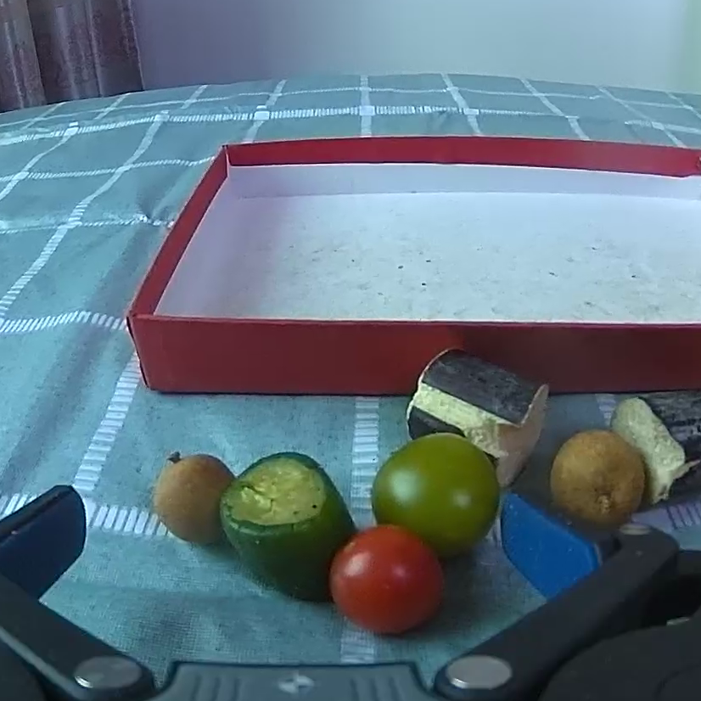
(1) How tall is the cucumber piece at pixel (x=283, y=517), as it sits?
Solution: Approx. 2.7 cm
